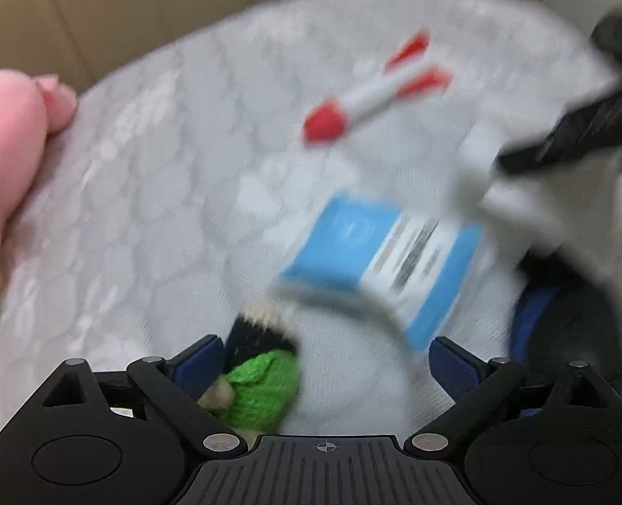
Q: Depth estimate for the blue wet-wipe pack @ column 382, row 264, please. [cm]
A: The blue wet-wipe pack @ column 382, row 264 lies at roughly 19.3cm from the camera.
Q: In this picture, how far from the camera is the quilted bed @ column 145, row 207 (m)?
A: The distance between the lens and the quilted bed @ column 145, row 207 is 0.310m.
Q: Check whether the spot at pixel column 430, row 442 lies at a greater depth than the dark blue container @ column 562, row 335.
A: No.
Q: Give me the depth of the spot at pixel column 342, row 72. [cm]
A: From the lens, the spot at pixel column 342, row 72 is about 36.5cm away.
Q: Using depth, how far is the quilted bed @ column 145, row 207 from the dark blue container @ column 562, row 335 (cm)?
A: Between the quilted bed @ column 145, row 207 and the dark blue container @ column 562, row 335, the distance is 35.2cm.
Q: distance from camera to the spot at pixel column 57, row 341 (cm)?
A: The spot at pixel column 57, row 341 appears at a camera distance of 24.5cm.
